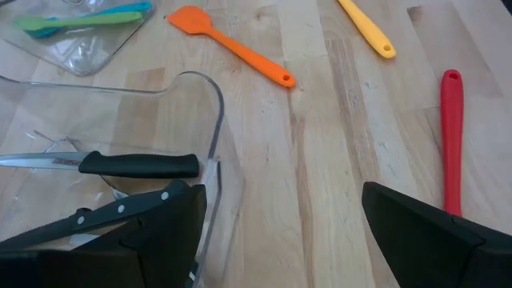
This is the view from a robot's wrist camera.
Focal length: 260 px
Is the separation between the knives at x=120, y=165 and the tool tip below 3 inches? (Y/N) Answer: N
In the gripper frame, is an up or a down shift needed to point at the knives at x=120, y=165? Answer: down
